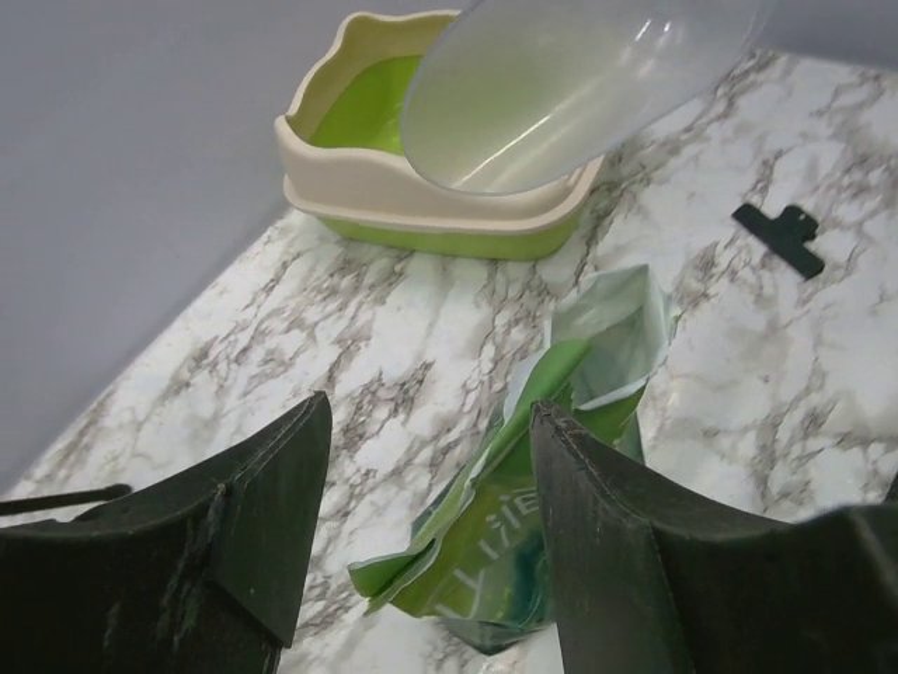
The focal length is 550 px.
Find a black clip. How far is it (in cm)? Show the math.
Pixel: (787, 232)
Endpoints: (772, 249), (803, 211)
Apparent size = √((803 − 772)² + (249 − 211)²) = 49 px
Physical size ≈ 4.7 cm
Distance = focal length × physical size / apparent size = 550 × 4.7 / 49 = 52.8 cm
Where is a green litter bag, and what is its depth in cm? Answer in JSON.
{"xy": [472, 569], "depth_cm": 28.4}
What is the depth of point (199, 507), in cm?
7.8
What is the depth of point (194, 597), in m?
0.073
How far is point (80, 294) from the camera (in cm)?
59.7
